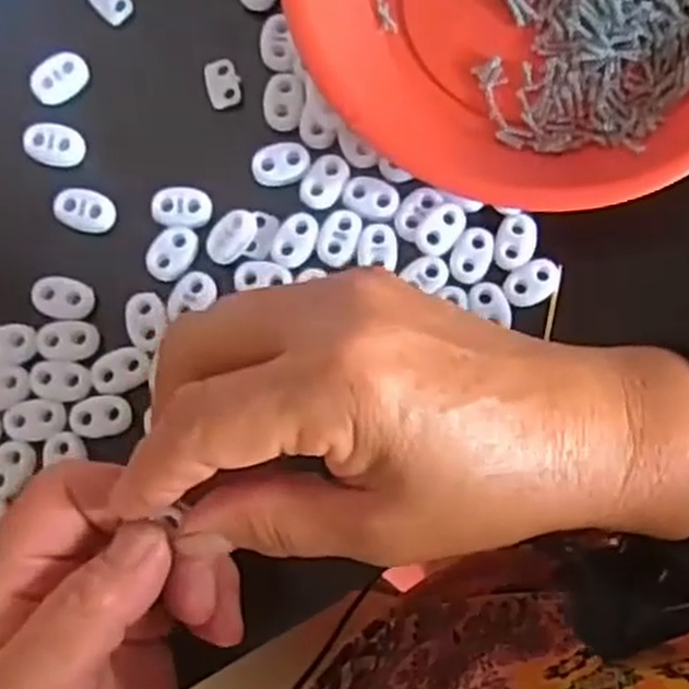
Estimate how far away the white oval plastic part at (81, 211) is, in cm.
32.4
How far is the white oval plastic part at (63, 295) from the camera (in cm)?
32.0
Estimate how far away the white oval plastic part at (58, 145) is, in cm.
32.7
